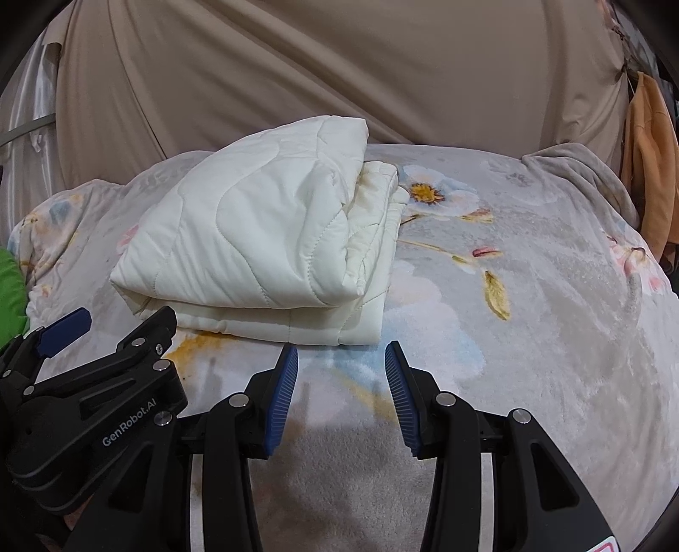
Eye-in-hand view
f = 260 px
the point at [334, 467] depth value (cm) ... 14.0
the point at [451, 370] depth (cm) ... 18.0
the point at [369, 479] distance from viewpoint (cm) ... 13.2
